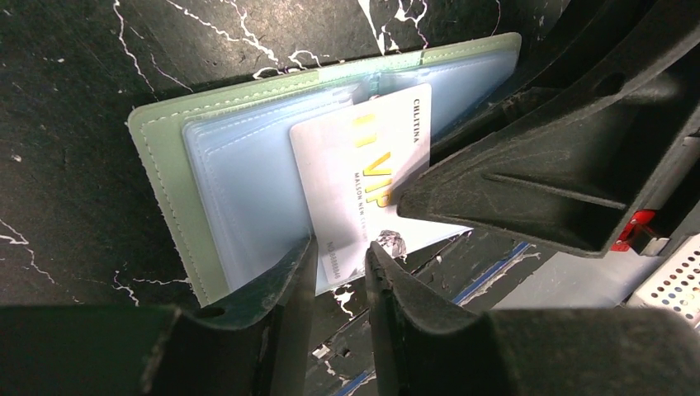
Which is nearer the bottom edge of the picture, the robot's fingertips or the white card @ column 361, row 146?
the robot's fingertips
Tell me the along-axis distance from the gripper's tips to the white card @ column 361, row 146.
1.9 centimeters
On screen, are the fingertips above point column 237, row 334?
yes
